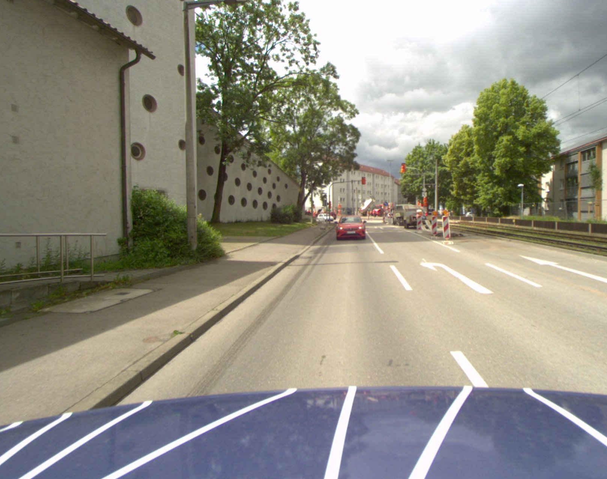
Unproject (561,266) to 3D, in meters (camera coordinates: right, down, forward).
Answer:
(7.39, 0.78, 8.79)

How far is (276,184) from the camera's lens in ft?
140

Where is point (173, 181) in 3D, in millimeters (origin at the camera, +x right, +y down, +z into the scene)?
(-8009, -3793, 23043)

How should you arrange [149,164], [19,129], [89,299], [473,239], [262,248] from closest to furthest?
1. [89,299]
2. [19,129]
3. [262,248]
4. [473,239]
5. [149,164]

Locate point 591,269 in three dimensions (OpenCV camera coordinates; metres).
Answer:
(7.76, 0.82, 8.16)

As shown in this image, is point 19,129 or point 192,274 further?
point 192,274

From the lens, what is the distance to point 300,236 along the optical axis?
22.5 meters

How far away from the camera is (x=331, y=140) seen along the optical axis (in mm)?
43971

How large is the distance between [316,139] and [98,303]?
43381mm

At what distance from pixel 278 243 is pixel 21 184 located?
10963 mm

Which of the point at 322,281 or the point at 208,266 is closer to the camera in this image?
the point at 322,281

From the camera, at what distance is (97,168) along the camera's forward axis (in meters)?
9.48

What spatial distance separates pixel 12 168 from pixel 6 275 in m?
2.09

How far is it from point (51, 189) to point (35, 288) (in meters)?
2.40

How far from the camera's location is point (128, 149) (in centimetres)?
1036

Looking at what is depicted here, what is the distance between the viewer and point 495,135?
36896mm

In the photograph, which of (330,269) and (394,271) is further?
(330,269)

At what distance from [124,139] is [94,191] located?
176 cm

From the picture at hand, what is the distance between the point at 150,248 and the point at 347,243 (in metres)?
10.3

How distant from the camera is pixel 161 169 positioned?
72.8ft

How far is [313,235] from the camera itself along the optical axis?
23.9 m

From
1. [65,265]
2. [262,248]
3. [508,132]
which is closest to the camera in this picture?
[65,265]

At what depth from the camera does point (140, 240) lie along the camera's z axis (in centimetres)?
1054
